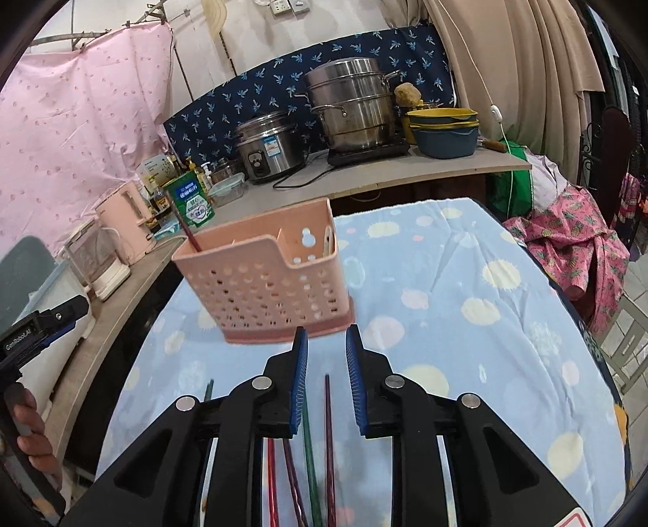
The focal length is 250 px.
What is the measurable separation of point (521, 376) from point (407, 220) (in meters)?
0.352

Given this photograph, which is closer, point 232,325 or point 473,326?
point 473,326

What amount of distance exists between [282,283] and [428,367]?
0.174 meters

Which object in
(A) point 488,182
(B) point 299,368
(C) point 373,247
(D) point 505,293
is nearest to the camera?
(B) point 299,368

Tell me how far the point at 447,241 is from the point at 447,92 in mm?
855

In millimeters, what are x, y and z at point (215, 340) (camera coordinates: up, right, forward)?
(-101, -163, 338)

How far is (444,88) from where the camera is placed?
0.752 m

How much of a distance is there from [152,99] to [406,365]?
4.884 feet

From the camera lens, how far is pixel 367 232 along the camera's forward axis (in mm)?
465

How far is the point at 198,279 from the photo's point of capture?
0.262 m

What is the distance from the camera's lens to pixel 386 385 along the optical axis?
0.233 feet

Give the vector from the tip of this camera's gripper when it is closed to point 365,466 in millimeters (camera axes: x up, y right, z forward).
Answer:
(-132, 33, 40)

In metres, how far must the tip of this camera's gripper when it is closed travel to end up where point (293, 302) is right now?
0.152

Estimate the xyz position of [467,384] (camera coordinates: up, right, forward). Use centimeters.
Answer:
(-10.8, 13.7, 19.9)

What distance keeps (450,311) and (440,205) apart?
0.980 feet

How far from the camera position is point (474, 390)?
191 mm

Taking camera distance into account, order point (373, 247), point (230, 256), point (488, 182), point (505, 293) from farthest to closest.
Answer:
point (488, 182) > point (373, 247) > point (505, 293) > point (230, 256)

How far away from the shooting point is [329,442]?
7.68 inches

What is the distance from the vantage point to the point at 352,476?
0.164 metres

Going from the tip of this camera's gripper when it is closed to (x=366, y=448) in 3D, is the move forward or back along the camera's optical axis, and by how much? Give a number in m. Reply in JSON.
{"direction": "forward", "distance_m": 0.053}

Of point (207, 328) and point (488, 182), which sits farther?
point (488, 182)

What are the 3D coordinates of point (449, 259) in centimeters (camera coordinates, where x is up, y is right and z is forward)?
(1.9, 18.6, 34.6)

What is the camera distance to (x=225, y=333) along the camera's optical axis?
32.3 centimetres

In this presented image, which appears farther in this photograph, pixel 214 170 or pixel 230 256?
pixel 214 170

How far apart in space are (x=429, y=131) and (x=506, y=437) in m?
0.764

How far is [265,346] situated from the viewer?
1.020 feet

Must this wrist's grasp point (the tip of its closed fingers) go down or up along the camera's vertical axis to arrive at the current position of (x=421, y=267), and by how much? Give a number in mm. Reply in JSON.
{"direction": "up", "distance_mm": 44}
